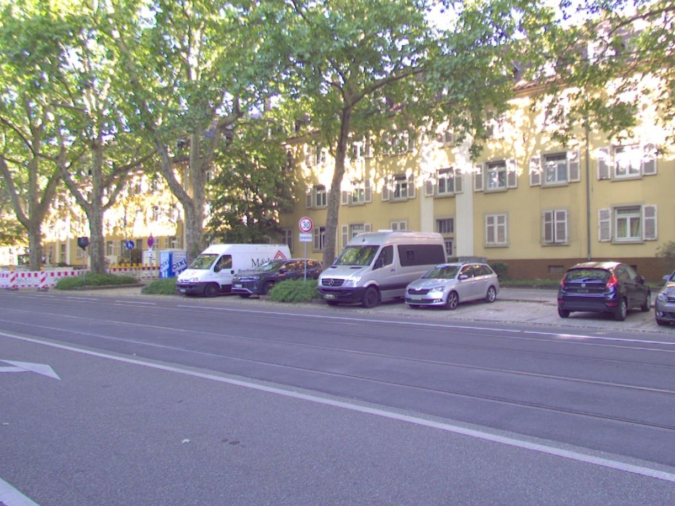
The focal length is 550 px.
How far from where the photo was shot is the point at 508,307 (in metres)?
18.0

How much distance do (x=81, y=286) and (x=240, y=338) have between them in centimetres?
2708

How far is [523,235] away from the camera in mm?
28479

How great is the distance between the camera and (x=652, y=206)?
79.0 feet

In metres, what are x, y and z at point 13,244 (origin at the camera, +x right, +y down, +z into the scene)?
(-39.05, -1.06, 70.52)

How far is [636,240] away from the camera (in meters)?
24.7

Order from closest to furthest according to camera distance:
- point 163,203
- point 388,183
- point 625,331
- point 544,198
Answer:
point 625,331 → point 544,198 → point 388,183 → point 163,203

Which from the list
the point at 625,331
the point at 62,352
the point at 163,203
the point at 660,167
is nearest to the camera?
the point at 62,352

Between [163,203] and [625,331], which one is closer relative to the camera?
[625,331]

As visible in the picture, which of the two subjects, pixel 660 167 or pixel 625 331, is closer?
pixel 625 331

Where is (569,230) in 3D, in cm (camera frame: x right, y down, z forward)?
(1169, -108, 2672)

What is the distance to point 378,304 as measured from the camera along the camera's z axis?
18.9 m

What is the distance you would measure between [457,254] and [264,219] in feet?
57.2

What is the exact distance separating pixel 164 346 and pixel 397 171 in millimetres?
26186

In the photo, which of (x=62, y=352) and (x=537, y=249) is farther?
(x=537, y=249)

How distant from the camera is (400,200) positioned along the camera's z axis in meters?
34.3

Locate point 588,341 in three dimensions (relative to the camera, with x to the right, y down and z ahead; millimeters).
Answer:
(4491, 1530, 9493)

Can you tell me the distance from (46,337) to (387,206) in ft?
83.2

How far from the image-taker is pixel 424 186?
107ft

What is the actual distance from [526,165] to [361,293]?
593 inches

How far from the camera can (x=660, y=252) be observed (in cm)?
2385

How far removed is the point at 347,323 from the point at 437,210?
20165 millimetres

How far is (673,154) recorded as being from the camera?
76.9 feet
